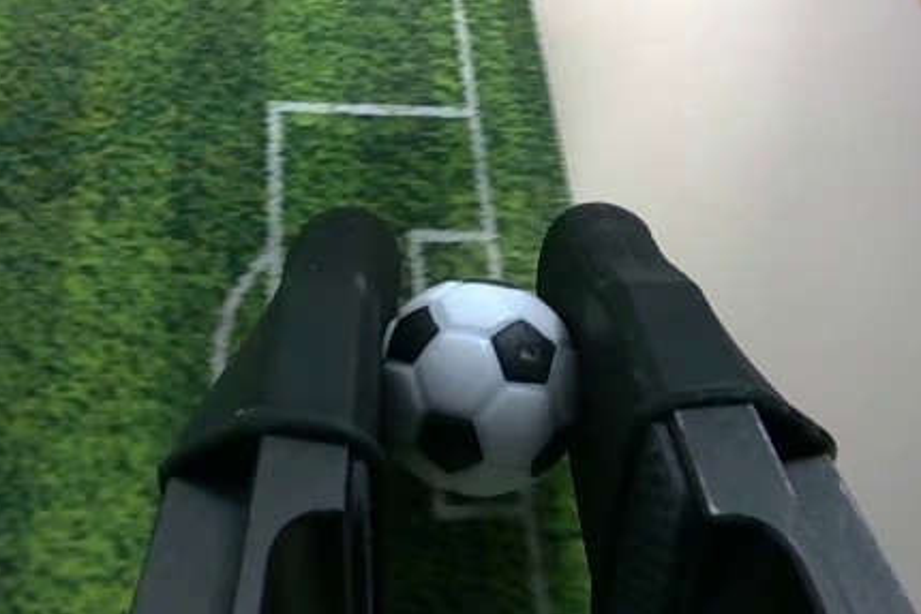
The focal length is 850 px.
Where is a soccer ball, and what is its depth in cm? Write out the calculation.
Location: (478, 373)
Endpoints: (476, 497), (483, 283)
Size in pixels = √((483 - 476)² + (497 - 283)²) = 214 px
Real size ≈ 2.1 cm
Depth = focal length × real size / size in pixels = 850 × 2.1 / 214 = 8.3 cm
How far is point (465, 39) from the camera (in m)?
0.131
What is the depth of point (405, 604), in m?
0.090
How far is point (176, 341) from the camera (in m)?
0.100
